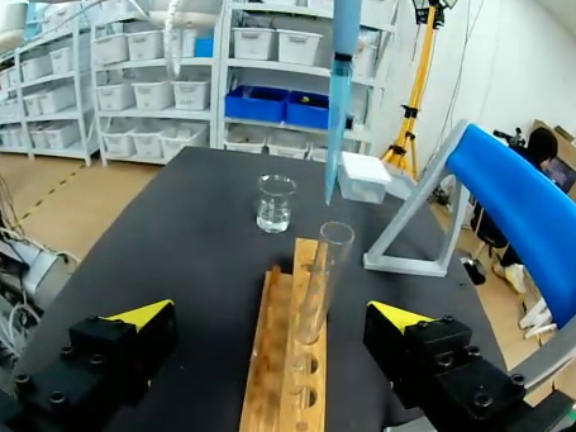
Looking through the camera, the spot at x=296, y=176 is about 660 millimeters away.
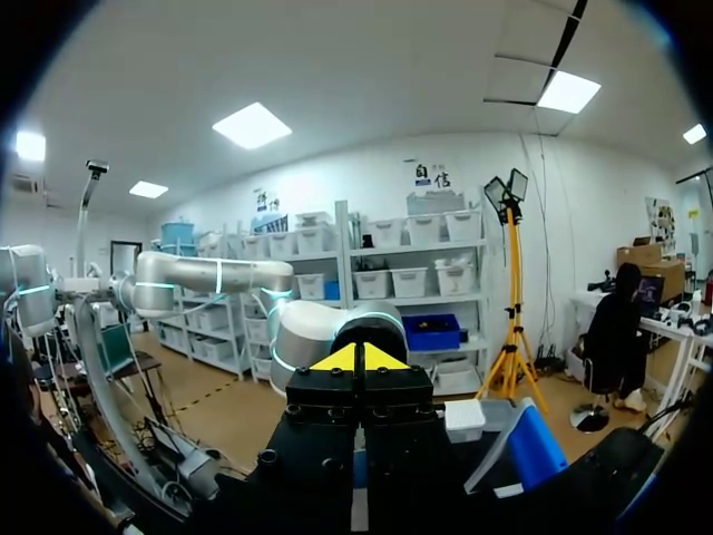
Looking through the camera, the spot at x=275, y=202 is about 2752 millimeters away.
